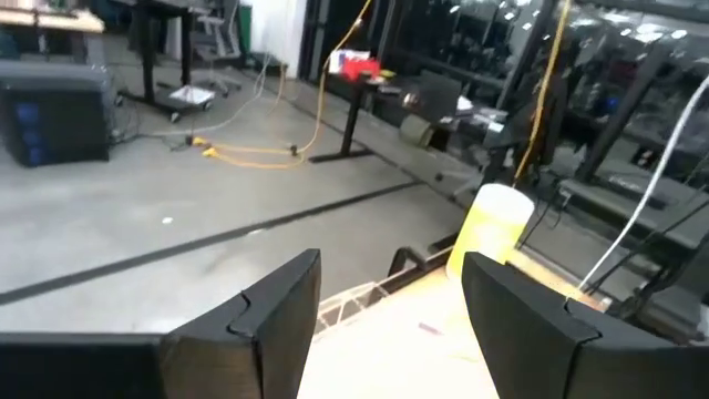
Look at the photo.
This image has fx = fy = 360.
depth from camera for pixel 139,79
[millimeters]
3593 mm
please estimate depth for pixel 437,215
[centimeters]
283.2 cm
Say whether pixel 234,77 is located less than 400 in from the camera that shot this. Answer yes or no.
yes
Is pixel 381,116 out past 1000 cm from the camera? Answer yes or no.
no
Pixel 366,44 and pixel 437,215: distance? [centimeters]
253.3 cm
